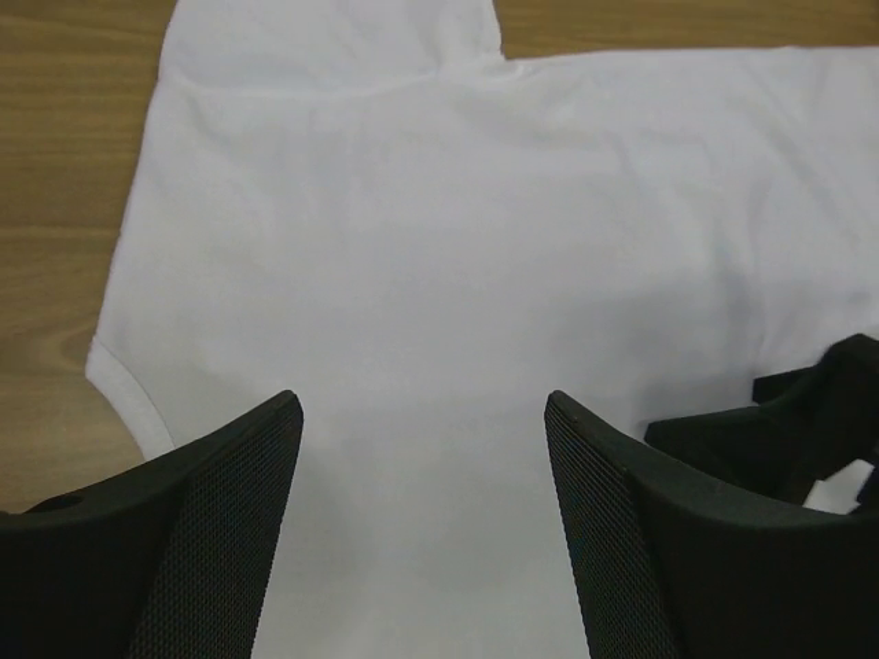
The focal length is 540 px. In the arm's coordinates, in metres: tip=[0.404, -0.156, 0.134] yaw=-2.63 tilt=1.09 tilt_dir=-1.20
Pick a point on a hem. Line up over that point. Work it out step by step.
Hem: pixel (107, 374)
Going straight down, the gripper lands at: (364, 421)
Offset right in the picture ≈ -0.115 m
Offset up in the picture ≈ 0.020 m
Picture right, in the arm's axes = (cos(yaw), sin(yaw)) = (cos(-2.63), sin(-2.63)) = (-0.872, -0.490)
Picture up, in the arm's axes = (-sin(yaw), cos(yaw)) = (0.490, -0.872)
Move = offset right * picture right + offset up * picture up = -0.115 * (-0.872, -0.490) + 0.020 * (0.490, -0.872) = (0.110, 0.039) m
New position = tip + move = (0.404, -0.156) + (0.110, 0.039) = (0.514, -0.117) m
Distance to move = sqrt(0.110^2 + 0.039^2) = 0.117 m
Lined up already (within 0.02 m)? 0.117 >= 0.02, so no
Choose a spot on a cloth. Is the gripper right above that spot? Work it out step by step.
Cloth: pixel (401, 225)
Going straight down, the gripper lands at: (364, 421)
Offset right in the picture ≈ 0.017 m
Offset up in the picture ≈ 0.103 m
Picture right, in the arm's axes = (cos(yaw), sin(yaw)) = (cos(-2.63), sin(-2.63)) = (-0.872, -0.490)
Picture up, in the arm's axes = (-sin(yaw), cos(yaw)) = (0.490, -0.872)
Move = offset right * picture right + offset up * picture up = 0.017 * (-0.872, -0.490) + 0.103 * (0.490, -0.872) = (0.036, -0.098) m
New position = tip + move = (0.404, -0.156) + (0.036, -0.098) = (0.440, -0.254) m
Distance to move = sqrt(0.036^2 + (-0.098)^2) = 0.104 m
Lined up (within 0.02 m)? 0.104 >= 0.02, so no
